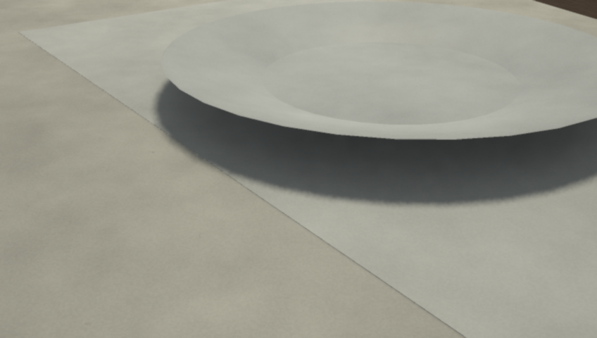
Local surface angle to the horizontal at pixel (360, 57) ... 0 degrees
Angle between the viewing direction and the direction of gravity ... 63 degrees
